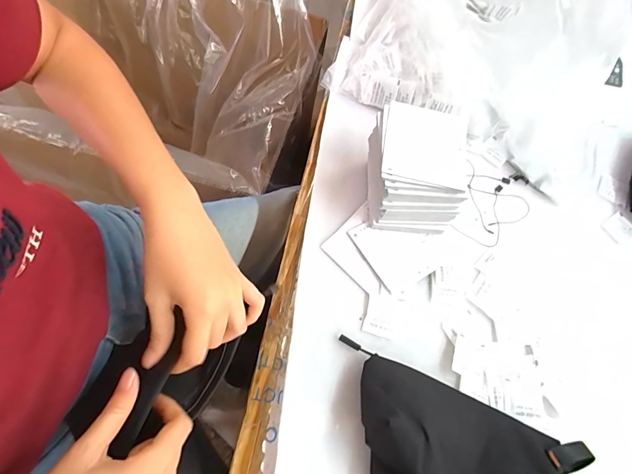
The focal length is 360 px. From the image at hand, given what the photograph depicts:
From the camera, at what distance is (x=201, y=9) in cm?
75.3

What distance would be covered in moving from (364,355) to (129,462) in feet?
0.717

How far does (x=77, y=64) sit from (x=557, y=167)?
0.564 m

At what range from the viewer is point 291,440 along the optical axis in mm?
334

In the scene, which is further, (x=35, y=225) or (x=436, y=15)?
(x=436, y=15)

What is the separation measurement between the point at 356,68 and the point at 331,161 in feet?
0.496

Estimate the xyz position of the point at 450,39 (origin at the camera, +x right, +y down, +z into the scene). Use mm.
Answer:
(173, -254, 464)

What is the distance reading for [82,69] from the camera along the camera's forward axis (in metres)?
0.309

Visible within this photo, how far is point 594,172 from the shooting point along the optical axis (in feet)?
1.704

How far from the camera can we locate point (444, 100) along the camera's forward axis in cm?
48.8

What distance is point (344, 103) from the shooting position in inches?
20.28

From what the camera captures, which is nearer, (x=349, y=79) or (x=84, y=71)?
(x=84, y=71)

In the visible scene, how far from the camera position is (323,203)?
0.443 meters

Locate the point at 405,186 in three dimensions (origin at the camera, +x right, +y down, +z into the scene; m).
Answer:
(0.093, -0.052, 0.375)

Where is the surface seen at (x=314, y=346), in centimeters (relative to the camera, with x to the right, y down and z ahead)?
(-0.2, 11.3, 37.3)

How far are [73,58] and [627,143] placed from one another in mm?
731

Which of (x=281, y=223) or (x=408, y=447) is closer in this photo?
(x=408, y=447)

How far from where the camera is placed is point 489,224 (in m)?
0.462

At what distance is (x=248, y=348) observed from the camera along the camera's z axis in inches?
39.19

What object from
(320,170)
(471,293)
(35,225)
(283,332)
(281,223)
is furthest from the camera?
(281,223)

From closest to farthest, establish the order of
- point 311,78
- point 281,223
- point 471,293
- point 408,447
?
1. point 408,447
2. point 471,293
3. point 281,223
4. point 311,78

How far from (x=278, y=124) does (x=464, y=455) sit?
0.586 metres

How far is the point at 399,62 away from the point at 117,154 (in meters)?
0.385
